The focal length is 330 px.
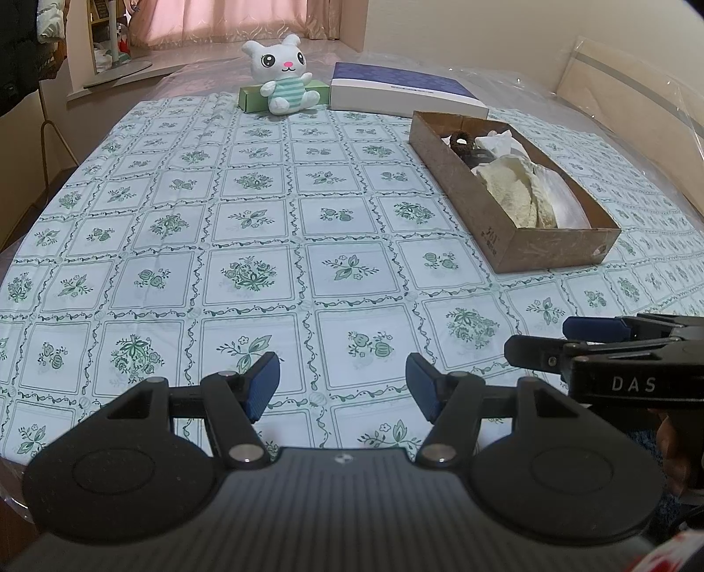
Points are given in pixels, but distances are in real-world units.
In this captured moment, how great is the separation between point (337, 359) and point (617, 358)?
20.2 cm

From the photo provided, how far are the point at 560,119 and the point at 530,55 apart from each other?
0.707 meters

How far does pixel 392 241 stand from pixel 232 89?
0.668 m

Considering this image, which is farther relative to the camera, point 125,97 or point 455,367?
point 125,97

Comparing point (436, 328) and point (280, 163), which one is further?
point (280, 163)

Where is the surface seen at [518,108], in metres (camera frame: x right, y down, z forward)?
(0.589, -0.575, 0.889)

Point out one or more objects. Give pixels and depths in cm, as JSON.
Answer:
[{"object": "patterned tablecloth", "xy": [263, 246], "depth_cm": 33.4}, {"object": "flat blue-and-white box", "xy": [403, 89], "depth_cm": 61.7}, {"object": "brown cardboard box", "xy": [546, 253], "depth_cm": 33.1}, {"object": "green box", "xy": [253, 97], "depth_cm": 58.7}, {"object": "white plush bunny", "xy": [284, 74], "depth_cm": 54.7}]

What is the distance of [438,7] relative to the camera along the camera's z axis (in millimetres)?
1089

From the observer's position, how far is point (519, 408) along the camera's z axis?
0.071 metres

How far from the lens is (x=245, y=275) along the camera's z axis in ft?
1.002

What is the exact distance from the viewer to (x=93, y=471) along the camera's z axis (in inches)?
1.64

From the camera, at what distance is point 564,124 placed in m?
0.907

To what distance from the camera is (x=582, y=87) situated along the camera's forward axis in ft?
4.057

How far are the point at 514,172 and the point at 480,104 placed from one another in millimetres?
345

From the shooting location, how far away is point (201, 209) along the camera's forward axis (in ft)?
1.205

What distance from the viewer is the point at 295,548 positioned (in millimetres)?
36

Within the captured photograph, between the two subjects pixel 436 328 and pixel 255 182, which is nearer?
pixel 436 328

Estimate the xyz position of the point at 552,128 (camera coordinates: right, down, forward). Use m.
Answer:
(0.656, -0.474, 0.800)
